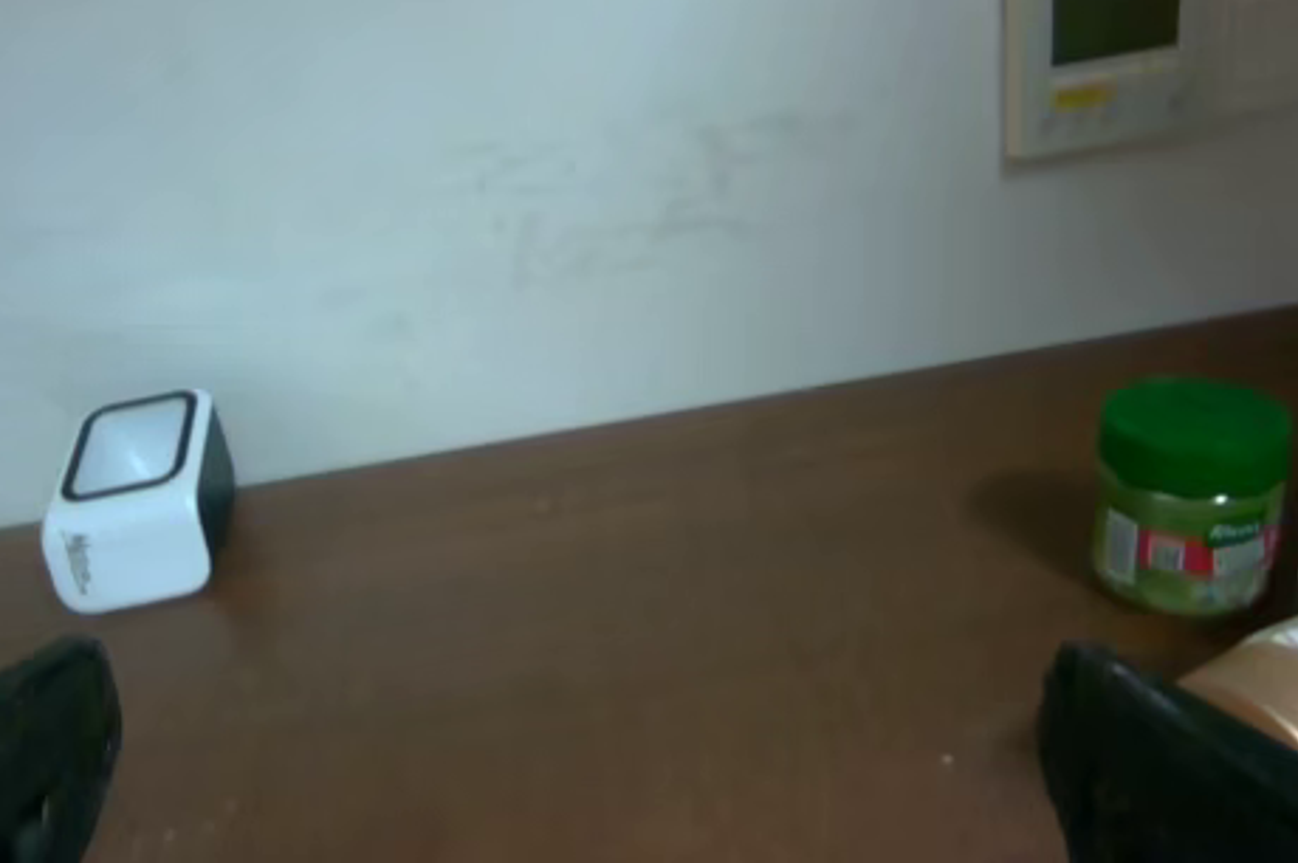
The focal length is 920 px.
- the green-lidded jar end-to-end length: 0.098 metres
